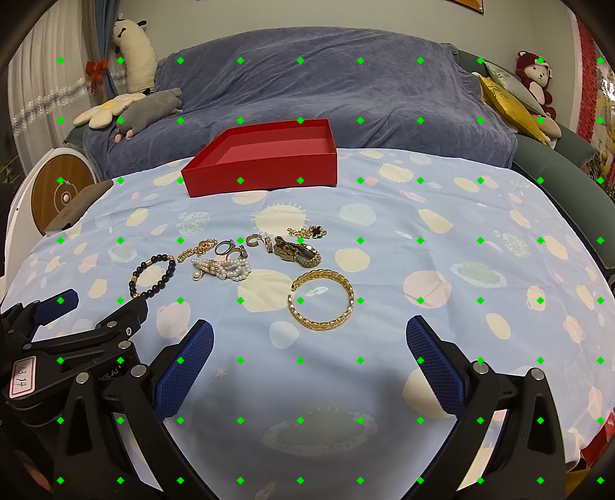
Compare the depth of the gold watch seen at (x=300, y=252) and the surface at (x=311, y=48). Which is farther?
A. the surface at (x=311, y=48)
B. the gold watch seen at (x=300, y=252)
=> A
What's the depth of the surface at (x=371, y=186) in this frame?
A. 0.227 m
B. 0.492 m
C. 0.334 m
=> C
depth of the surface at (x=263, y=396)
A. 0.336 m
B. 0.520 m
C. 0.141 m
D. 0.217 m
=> C
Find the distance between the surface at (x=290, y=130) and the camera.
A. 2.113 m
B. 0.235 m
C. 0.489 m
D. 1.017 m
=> C
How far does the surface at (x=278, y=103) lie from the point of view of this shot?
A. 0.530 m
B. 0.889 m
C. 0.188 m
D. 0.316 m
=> B
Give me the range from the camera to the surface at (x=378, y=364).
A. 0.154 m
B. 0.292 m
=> A
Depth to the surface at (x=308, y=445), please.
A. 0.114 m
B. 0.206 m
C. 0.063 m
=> A
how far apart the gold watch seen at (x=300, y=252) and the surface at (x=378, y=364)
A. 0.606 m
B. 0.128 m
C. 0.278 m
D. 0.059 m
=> B
